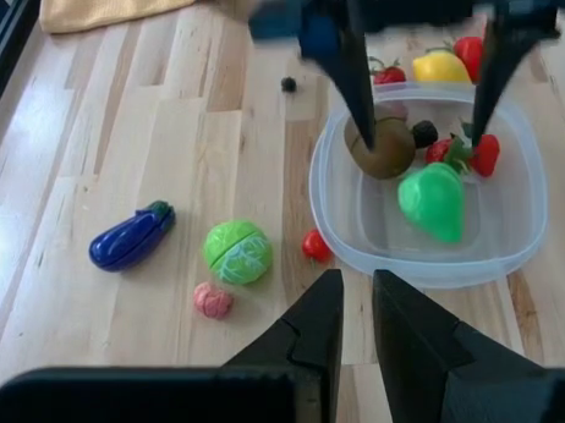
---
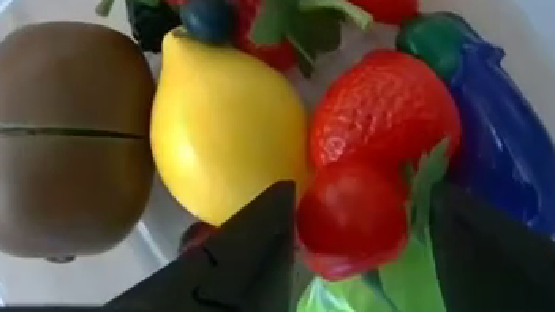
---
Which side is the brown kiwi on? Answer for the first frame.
right

